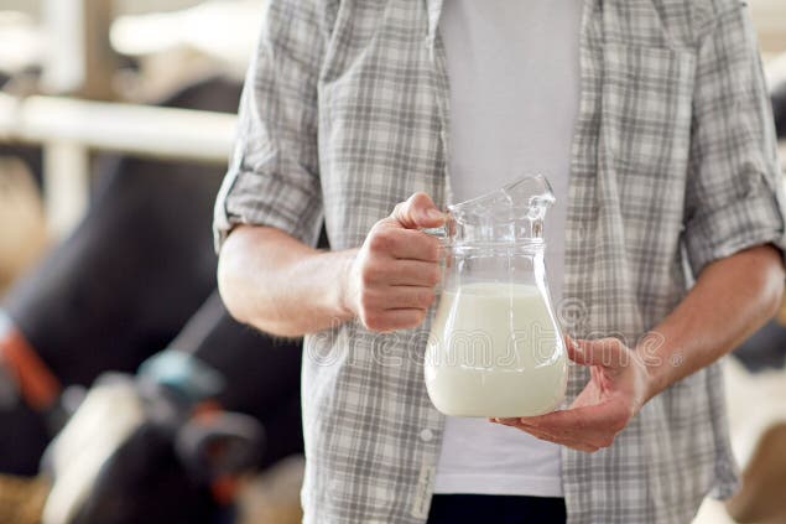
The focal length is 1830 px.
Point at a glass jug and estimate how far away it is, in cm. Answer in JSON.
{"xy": [498, 311], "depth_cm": 152.4}
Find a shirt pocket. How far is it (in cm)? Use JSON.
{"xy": [647, 108], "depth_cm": 170.8}
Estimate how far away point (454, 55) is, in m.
1.69
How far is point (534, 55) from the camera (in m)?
1.69
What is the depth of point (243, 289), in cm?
167.9
